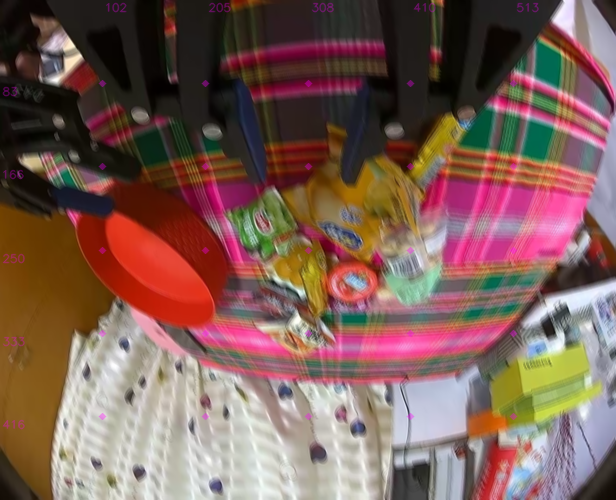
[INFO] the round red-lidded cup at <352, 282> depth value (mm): 222
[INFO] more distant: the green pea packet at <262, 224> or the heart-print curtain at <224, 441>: heart-print curtain
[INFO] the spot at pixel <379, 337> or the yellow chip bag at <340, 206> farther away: spot at pixel <379, 337>
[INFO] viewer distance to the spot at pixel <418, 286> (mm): 188
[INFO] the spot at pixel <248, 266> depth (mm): 286
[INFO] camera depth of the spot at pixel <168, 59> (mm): 127
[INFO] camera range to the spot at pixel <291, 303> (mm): 281
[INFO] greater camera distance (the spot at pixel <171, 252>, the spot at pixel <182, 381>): spot at pixel <182, 381>
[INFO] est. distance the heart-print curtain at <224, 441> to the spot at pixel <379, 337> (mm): 607
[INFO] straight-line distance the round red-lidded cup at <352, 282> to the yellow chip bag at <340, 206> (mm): 91
